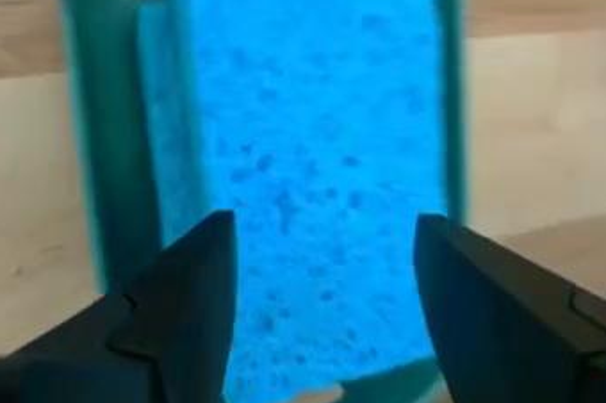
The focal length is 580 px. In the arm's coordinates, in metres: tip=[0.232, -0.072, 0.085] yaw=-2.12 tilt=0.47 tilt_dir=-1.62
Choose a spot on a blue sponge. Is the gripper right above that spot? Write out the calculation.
Blue sponge: at (312, 148)
Where the gripper would land: (277, 204)
Gap right in the picture ~ 0.009 m
Gap up in the picture ~ 0.012 m
Picture right, in the arm's axes = (cos(yaw), sin(yaw)) = (cos(-2.12), sin(-2.12)) = (-0.522, -0.853)
Picture up, in the arm's axes = (-sin(yaw), cos(yaw)) = (0.853, -0.522)
Move = gap right * picture right + gap up * picture up = 0.009 * (-0.522, -0.853) + 0.012 * (0.853, -0.522) = (0.006, -0.014) m
Goal = tip + move = (0.232, -0.072) + (0.006, -0.014) = (0.238, -0.086) m
Distance to move = sqrt(0.006**2 + (-0.014)**2) = 0.015 m
Lined up (within 0.02 m)? 0.015 < 0.02, so yes
